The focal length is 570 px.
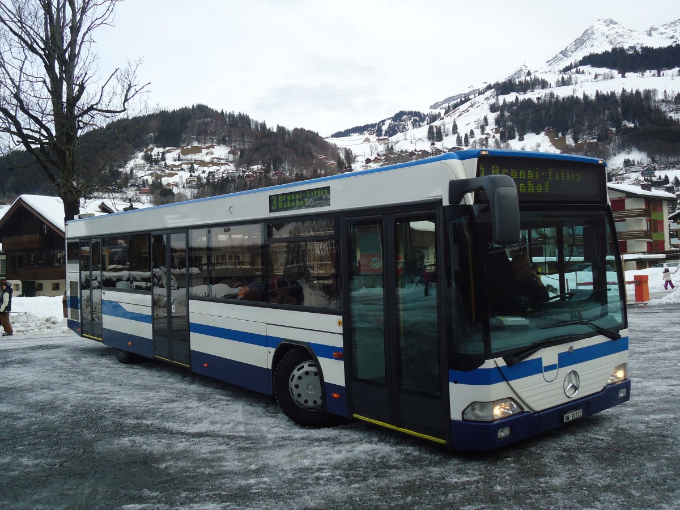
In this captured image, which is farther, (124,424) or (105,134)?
(105,134)

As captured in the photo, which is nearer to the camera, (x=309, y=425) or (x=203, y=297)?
(x=309, y=425)

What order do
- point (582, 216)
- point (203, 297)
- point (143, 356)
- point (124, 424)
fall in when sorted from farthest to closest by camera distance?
point (143, 356)
point (203, 297)
point (124, 424)
point (582, 216)

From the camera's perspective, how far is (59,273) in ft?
174

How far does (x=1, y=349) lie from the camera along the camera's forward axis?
1298cm

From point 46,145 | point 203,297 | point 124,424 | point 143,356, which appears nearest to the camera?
point 124,424

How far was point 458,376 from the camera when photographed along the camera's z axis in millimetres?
4652

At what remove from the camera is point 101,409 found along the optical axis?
738 cm

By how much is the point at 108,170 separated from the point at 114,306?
12044mm

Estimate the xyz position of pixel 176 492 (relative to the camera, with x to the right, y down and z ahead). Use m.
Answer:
(-1.32, 1.92, 4.60)

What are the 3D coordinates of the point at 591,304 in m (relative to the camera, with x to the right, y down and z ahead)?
(2.37, 0.46, 5.35)

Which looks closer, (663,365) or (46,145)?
(663,365)

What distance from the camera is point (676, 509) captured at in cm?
393

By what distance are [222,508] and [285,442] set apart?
1600mm

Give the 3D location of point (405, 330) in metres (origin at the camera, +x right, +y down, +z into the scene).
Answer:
(0.59, 0.68, 5.14)

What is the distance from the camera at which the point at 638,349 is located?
1045 cm

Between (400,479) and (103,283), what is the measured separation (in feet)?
27.6

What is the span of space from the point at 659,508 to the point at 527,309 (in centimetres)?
171

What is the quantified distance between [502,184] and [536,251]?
106 centimetres

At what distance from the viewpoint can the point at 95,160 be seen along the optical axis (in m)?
20.7

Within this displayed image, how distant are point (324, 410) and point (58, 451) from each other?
2.73 m

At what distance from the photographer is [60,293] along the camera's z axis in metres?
54.2

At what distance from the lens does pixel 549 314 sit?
5008 mm
